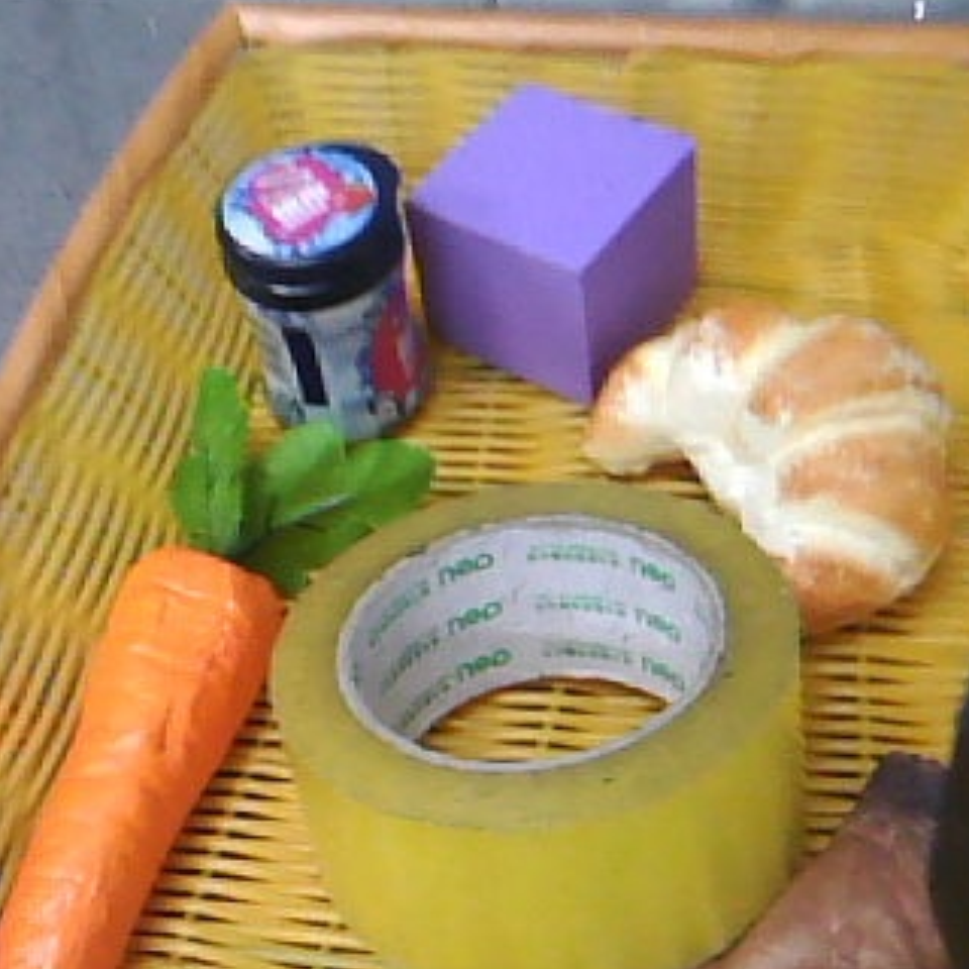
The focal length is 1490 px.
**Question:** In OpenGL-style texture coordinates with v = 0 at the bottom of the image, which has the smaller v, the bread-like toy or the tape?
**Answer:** the tape

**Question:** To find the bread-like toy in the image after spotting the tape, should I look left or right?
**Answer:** right

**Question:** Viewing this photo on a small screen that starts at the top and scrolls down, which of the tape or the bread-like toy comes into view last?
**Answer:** the tape

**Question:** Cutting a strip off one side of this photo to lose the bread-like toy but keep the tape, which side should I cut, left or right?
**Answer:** right

